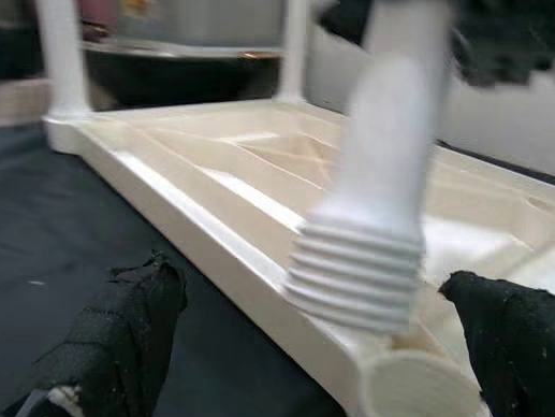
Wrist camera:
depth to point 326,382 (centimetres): 20.0
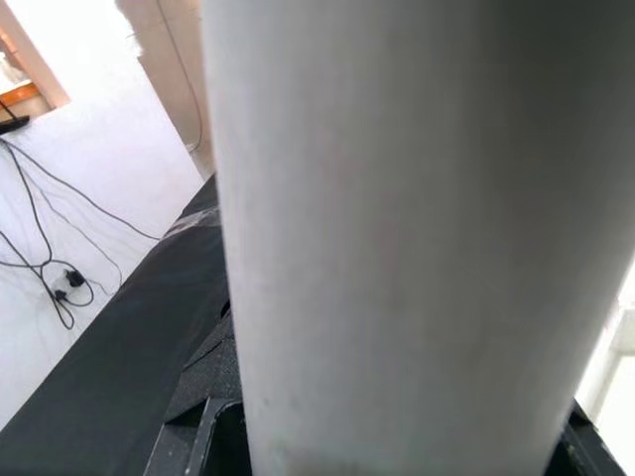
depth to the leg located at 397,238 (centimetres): 4.4
